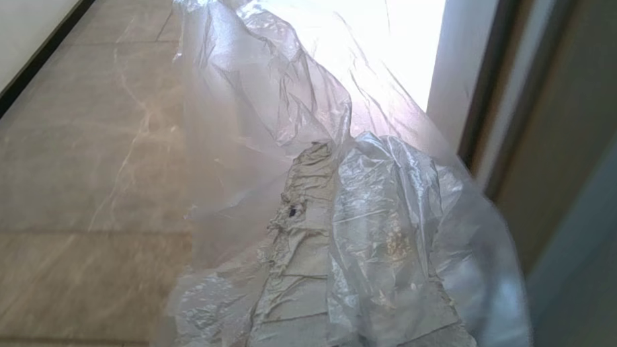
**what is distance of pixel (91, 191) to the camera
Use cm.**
105.5

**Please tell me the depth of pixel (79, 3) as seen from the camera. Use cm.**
171.4

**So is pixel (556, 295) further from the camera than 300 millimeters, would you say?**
Yes

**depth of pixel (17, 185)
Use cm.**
108.3

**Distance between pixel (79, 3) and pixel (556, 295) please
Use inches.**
73.8

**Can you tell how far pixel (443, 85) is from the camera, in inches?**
21.8

